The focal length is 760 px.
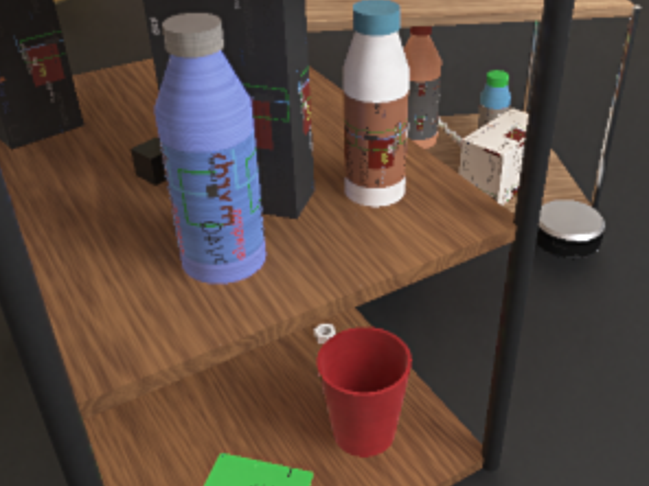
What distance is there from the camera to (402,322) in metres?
0.818

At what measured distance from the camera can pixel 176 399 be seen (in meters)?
0.729

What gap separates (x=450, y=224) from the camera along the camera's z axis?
51.2 cm

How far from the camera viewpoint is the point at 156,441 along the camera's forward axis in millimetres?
690

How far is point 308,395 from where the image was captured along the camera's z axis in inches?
28.57

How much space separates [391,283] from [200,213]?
0.125 meters

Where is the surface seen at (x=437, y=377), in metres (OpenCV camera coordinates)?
(0.113, 0.135, 0.752)

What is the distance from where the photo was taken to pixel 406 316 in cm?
82.7

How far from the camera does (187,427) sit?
2.299 feet

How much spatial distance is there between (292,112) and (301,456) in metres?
0.330

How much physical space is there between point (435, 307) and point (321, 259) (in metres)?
0.377

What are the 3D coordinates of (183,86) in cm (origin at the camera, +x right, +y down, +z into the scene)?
(-7.4, -8.2, 40.2)

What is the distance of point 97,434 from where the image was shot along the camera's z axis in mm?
699

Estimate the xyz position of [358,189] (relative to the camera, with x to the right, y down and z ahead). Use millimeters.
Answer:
(24, -38, 529)

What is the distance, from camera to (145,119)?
0.649m
